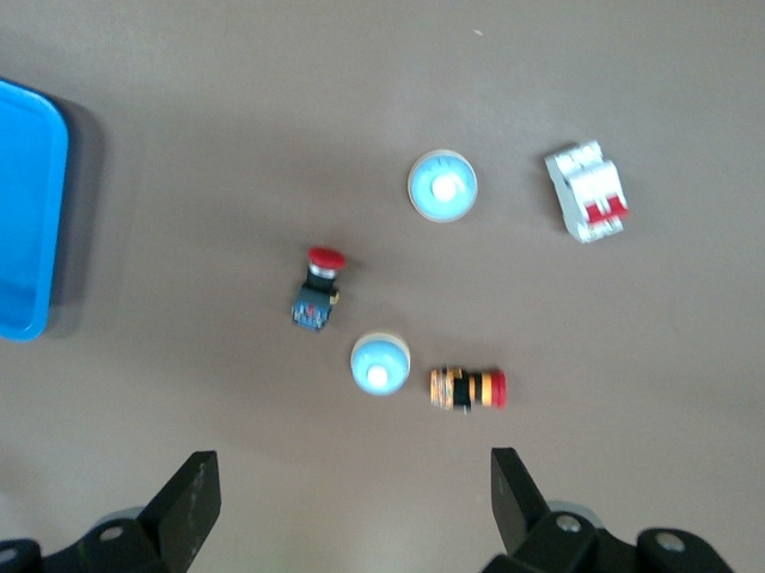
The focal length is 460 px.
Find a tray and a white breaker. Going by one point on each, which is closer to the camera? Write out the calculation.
Tray: pixel (26, 215), depth ~ 48.4 cm
White breaker: pixel (586, 192), depth ~ 37.3 cm
Compare the depths: 37.3 < 48.4
Answer: white breaker
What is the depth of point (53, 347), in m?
0.532
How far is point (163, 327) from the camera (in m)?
0.512
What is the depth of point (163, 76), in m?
0.435
